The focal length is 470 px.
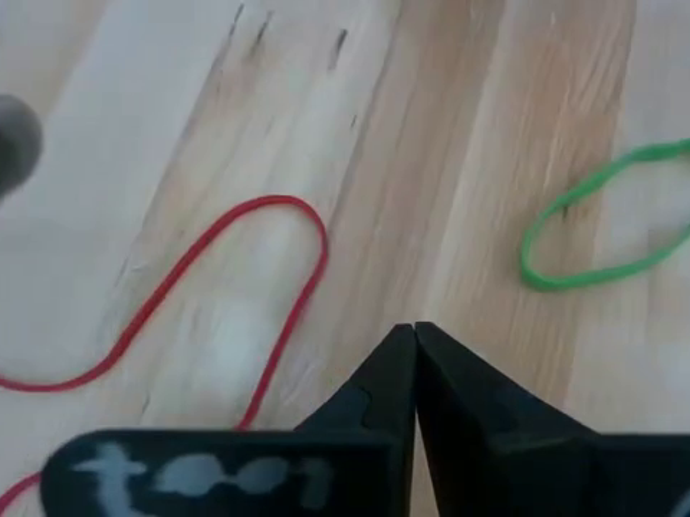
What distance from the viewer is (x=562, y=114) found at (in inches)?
5.69

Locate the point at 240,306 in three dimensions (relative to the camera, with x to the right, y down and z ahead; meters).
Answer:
(-0.029, 0.014, 0.135)

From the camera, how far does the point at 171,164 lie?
14.7cm

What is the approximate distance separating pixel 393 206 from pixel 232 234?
0.159 ft

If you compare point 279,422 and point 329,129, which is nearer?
point 279,422

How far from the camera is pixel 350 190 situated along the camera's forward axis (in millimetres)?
142

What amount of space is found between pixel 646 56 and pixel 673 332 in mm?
92

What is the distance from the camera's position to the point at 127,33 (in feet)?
0.526

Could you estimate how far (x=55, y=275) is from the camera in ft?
0.460

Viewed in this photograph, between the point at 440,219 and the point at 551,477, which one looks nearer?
the point at 551,477

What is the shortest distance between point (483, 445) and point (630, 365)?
89mm

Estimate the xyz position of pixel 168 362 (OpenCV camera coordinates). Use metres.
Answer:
(-0.049, 0.029, 0.132)

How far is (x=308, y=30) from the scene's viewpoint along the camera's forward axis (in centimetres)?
15.7

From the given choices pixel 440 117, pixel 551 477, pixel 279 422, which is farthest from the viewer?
pixel 440 117

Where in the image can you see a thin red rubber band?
(222, 280)

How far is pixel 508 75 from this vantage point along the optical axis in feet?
0.489

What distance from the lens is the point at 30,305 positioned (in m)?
0.138

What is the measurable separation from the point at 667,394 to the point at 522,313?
4.5 cm
